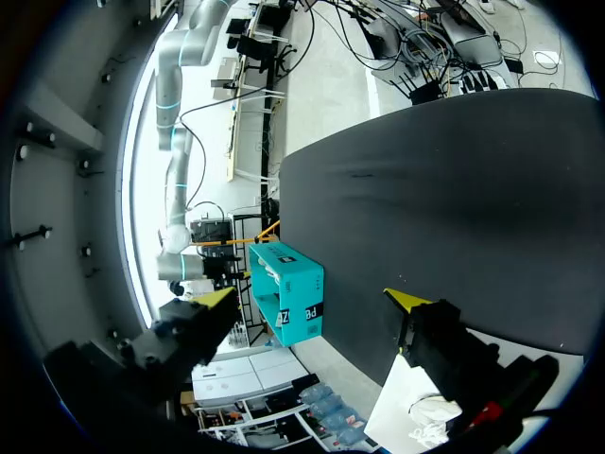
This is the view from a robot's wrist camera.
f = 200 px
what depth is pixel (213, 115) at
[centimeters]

Pixel (213, 115) sits about 276.1 cm away.

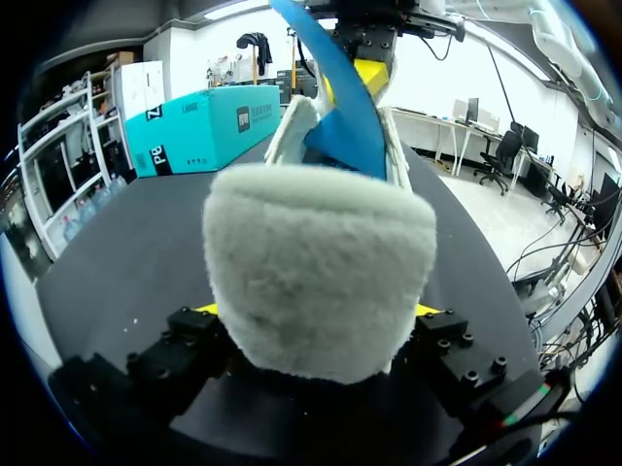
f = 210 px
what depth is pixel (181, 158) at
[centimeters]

Pixel (181, 158) sits about 32.7 cm away.

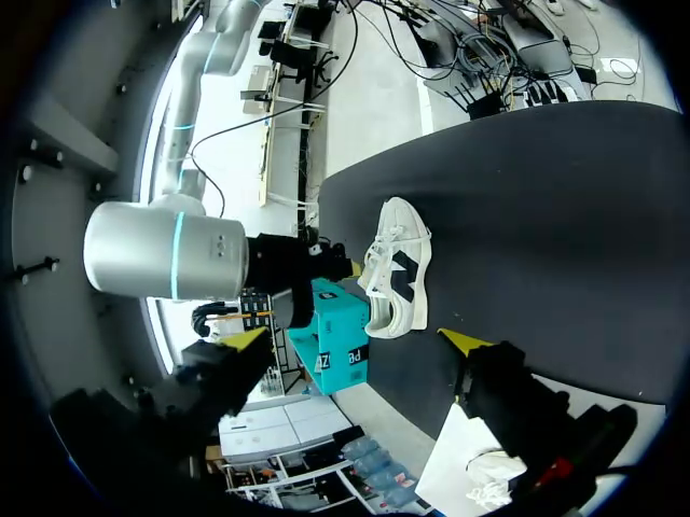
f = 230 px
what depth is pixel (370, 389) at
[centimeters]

Pixel (370, 389) sits about 211.4 cm away.

